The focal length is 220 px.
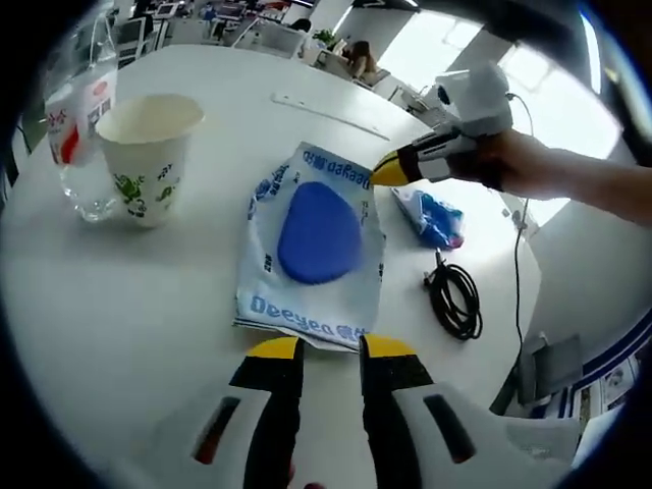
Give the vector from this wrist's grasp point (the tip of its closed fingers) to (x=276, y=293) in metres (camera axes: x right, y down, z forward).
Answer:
(-0.037, -0.014, 0.020)

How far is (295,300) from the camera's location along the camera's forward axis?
0.149 meters

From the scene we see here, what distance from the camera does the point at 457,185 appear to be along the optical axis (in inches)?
22.80

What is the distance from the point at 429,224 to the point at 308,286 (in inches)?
7.59

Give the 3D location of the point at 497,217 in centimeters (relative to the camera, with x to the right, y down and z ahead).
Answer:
(72.8, -11.1, 73.8)

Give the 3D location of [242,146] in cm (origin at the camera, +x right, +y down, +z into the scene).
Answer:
(-10.3, -11.1, 21.6)

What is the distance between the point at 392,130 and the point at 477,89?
46.5 cm

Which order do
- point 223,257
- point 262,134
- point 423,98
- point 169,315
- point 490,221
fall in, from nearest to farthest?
point 169,315 < point 223,257 < point 262,134 < point 490,221 < point 423,98

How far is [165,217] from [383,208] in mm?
245

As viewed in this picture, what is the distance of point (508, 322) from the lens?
30.5 centimetres

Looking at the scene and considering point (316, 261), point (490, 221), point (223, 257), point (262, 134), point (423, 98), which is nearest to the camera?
point (223, 257)

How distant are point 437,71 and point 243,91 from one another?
3.529 m

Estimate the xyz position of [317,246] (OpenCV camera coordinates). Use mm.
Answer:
(-12, 3, 176)

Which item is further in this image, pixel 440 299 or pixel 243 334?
pixel 440 299

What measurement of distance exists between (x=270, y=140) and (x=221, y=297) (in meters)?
0.205

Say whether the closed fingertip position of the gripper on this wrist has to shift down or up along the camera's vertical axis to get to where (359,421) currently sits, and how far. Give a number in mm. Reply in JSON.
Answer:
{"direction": "down", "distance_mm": 80}

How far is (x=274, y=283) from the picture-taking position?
14.8 centimetres

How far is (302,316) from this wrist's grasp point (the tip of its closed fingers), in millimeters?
26

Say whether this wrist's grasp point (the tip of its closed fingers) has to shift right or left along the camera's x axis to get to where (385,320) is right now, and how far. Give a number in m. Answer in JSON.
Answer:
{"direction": "right", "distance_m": 0.050}

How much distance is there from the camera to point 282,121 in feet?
0.939

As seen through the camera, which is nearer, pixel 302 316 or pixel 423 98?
pixel 302 316

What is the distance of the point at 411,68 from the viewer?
102.61 inches

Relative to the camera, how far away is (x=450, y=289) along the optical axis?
0.829 ft

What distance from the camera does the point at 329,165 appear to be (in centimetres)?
23.7

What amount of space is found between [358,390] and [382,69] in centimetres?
330.2

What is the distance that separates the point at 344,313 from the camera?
162 mm

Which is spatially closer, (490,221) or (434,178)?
(434,178)
